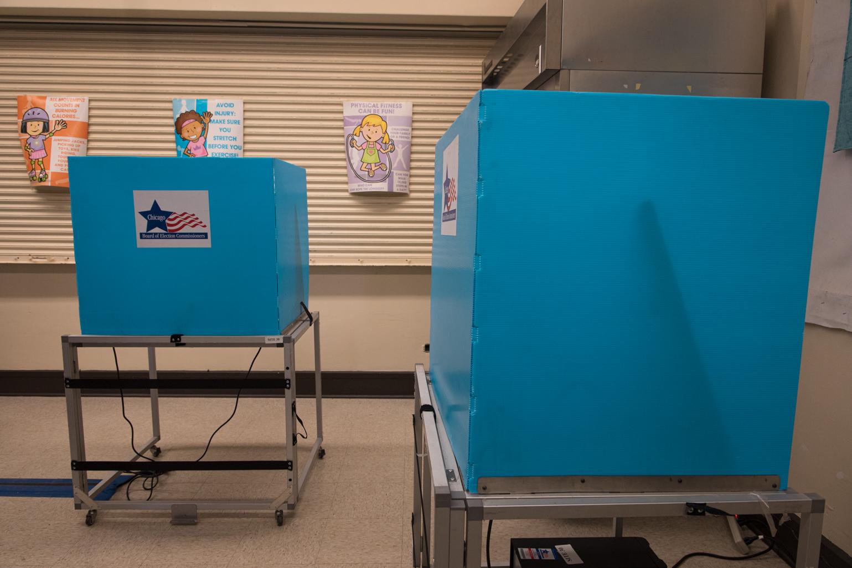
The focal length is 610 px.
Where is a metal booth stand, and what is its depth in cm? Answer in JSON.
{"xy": [156, 384], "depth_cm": 221.9}
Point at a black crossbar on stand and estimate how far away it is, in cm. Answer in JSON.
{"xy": [179, 383], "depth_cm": 220.6}
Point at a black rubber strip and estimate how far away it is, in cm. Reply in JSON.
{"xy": [181, 465], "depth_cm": 217.9}
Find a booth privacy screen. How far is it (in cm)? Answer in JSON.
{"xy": [621, 281], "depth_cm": 105.7}
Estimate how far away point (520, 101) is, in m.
1.02
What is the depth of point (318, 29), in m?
3.18
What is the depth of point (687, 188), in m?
1.04
